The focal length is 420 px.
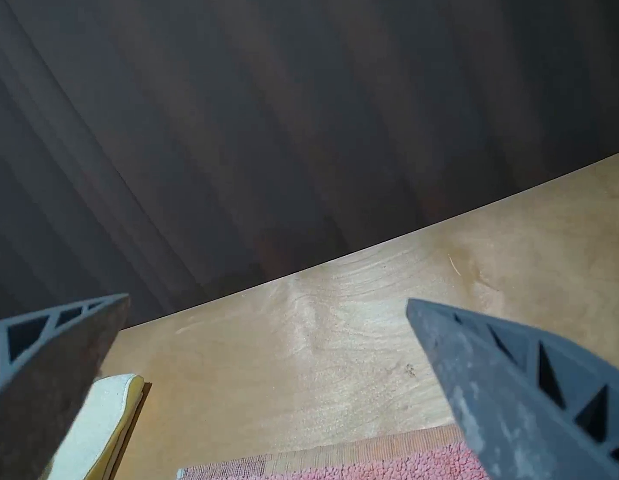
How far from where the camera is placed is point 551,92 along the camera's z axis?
86.4 cm

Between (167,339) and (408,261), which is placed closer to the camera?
(408,261)

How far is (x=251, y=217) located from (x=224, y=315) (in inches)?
24.07

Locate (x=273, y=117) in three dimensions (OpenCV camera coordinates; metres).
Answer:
(-0.082, -0.285, 0.966)

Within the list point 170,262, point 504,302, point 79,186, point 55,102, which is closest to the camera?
point 504,302

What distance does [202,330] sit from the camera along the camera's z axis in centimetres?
54.5

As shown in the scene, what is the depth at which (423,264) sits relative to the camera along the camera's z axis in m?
0.455

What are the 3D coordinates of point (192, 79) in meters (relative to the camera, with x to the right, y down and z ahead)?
(-0.273, -0.375, 0.928)

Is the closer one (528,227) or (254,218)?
(528,227)

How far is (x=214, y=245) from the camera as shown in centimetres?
120.9

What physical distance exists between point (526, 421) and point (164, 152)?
108.9cm

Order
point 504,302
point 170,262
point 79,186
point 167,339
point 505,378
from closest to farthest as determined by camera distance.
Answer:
point 505,378 → point 504,302 → point 167,339 → point 79,186 → point 170,262

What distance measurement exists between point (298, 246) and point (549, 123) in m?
0.687

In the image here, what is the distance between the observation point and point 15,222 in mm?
1231

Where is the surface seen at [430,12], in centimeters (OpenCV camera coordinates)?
(25.3, -45.5, 79.9)

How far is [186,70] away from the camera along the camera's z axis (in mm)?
917

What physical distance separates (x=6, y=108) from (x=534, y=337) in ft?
4.382

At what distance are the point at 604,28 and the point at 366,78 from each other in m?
0.508

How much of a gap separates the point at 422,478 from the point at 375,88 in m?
0.797

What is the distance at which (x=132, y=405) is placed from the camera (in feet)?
1.530

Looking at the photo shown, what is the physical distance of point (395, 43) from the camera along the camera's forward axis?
841mm

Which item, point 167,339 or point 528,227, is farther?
point 167,339

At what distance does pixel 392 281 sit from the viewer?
45.6 centimetres
